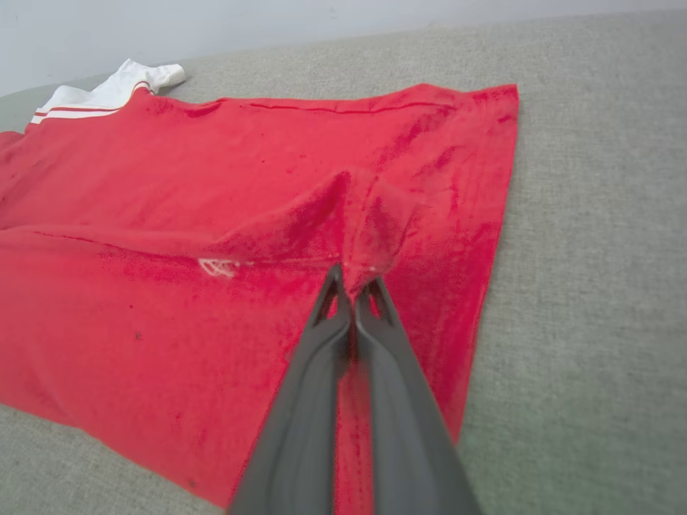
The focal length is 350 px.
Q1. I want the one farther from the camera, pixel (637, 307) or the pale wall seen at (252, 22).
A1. The pale wall seen at (252, 22)

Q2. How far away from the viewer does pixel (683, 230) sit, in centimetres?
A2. Around 13.1 cm

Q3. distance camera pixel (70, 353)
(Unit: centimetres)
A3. Around 16.8 cm

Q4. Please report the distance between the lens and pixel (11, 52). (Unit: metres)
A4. Around 0.642 m

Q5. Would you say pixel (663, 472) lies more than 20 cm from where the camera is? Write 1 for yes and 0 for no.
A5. 0

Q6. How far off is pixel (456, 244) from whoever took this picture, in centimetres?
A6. Around 14.6 cm

